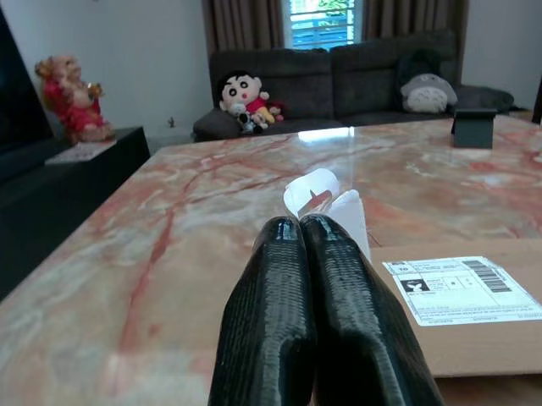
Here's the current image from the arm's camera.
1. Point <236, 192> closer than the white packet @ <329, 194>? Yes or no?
no
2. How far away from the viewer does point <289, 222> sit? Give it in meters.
About 0.086 meters.
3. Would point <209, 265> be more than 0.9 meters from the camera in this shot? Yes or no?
no
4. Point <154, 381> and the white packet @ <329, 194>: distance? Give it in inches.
I'd say 8.5 inches.
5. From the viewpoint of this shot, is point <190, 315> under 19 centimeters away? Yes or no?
no
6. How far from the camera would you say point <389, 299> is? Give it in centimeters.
About 6.2 centimeters from the camera.
